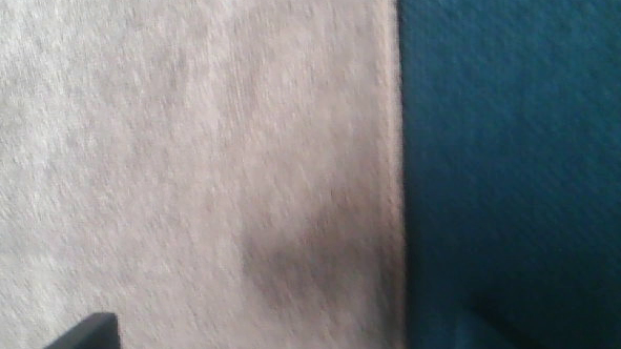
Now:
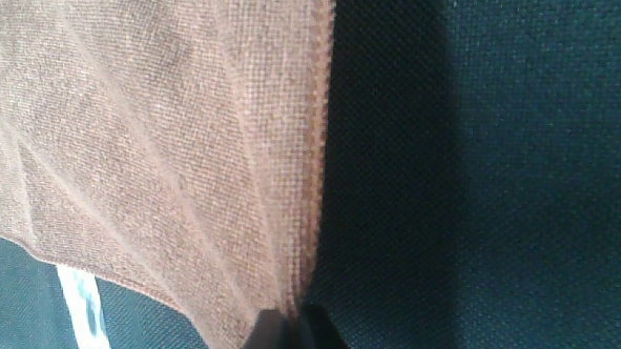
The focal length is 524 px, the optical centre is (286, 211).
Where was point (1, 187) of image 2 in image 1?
out of view
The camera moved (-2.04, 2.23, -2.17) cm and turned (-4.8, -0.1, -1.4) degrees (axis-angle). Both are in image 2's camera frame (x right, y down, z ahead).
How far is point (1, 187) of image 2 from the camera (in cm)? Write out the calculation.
Match in image 1: out of view, so can't triangulate
Estimated depth ≈ 25.4 cm
